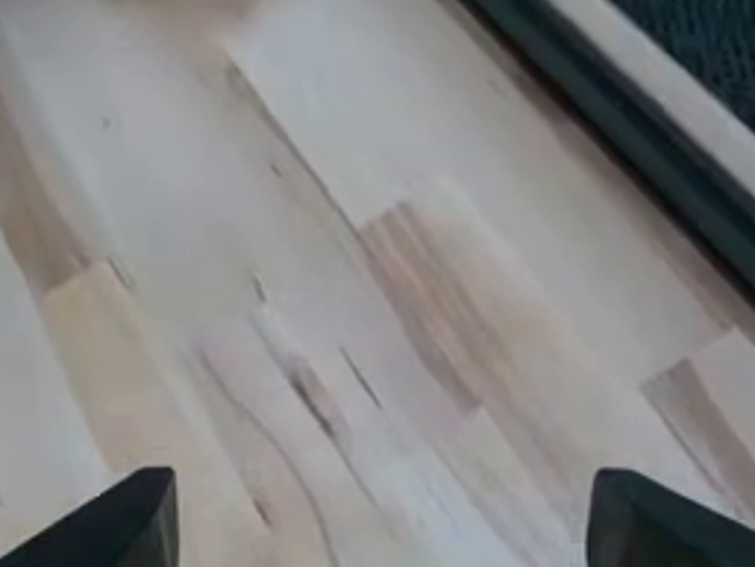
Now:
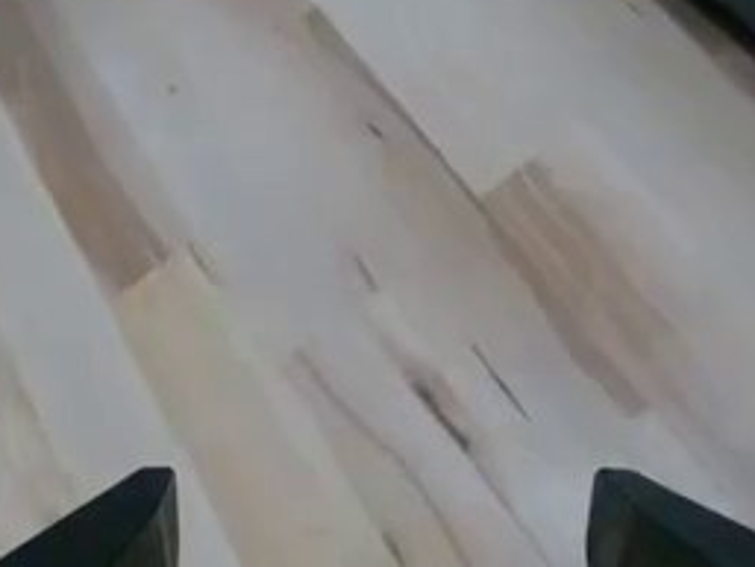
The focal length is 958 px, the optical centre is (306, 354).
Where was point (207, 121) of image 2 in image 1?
[133, 153]
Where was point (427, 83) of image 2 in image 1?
[321, 133]
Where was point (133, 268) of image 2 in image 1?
[59, 274]
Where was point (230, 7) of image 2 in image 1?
[161, 59]
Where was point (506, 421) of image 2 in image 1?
[364, 411]
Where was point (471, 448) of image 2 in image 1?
[333, 431]
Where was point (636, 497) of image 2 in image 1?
on the gripper
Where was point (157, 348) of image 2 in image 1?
[75, 342]
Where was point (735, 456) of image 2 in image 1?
[543, 444]
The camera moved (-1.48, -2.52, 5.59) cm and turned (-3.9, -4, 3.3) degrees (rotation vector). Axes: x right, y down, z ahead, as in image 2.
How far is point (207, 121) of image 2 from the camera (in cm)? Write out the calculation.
In image 1: (133, 153)
Lens distortion: small
With the camera's turn undone = (133, 153) rotated by (3.9, 4, -3.3) degrees = (186, 95)
Parallax in y = 95 - 121 = -26 px
Pixels from centre = 95 - 354 = -259 px
Depth = (focal length * move down - pixels from centre * move ahead) / parallax = (958 * (-2.52) - (-259) * 5.59) / (-26) = (-2414.16 - (-1447.81)) / (-26) = -966.35 / (-26) = 37.2 cm
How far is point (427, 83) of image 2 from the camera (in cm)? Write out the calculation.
In image 1: (321, 133)
Lens distortion: small
With the camera's turn undone = (321, 133) rotated by (3.9, 4, -3.3) degrees = (374, 60)
Parallax in x = 374 - 427 = -53 px
Pixels from centre = 374 - 306 = 68 px
Depth = (focal length * move right - pixels from centre * move ahead) / parallax = (958 * (-1.48) - 68 * 5.59) / (-53) = (-1417.84 - 380.12) / (-53) = -1797.96 / (-53) = 33.9 cm
